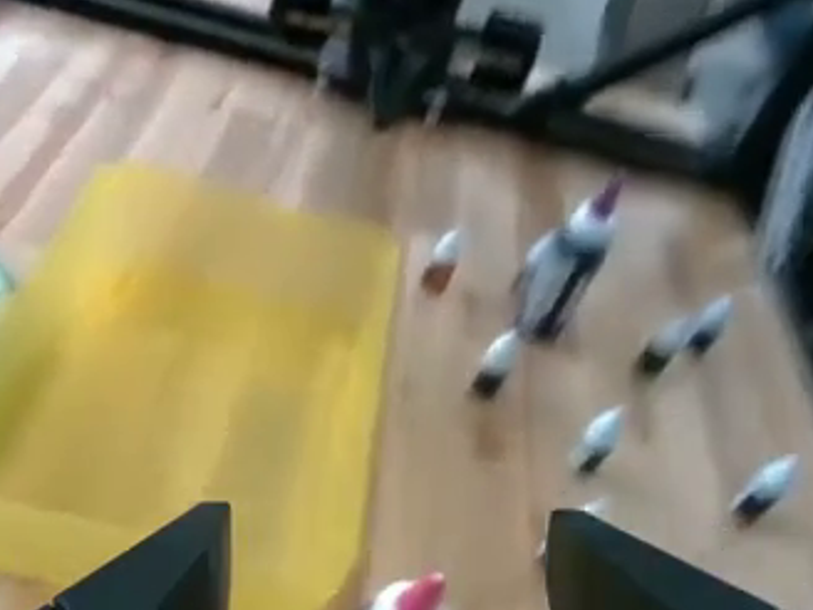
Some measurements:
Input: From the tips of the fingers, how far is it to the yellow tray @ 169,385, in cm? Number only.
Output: 36.1
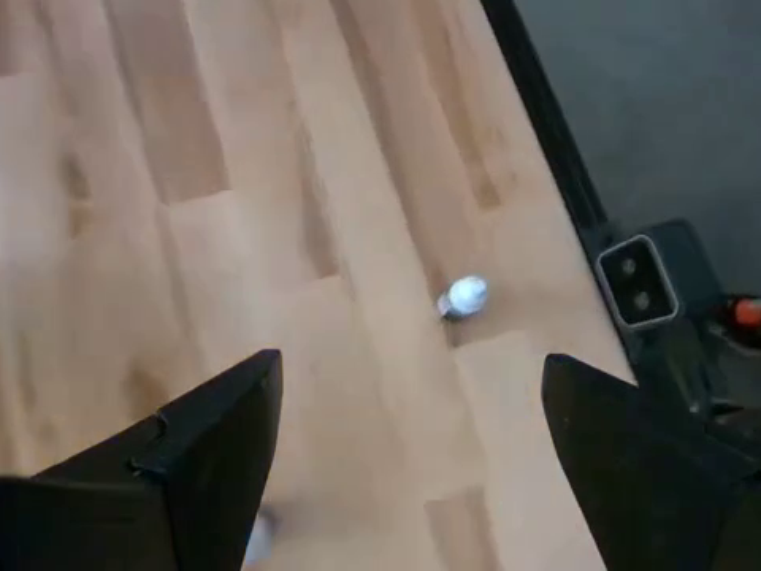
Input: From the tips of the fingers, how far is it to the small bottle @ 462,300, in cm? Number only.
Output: 14.1
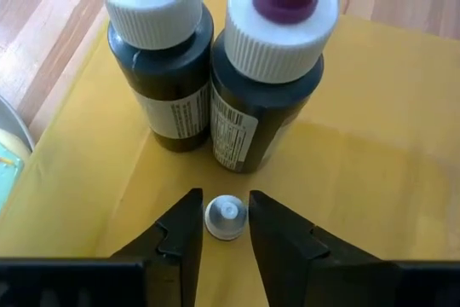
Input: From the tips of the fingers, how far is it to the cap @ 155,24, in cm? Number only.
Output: 7.0
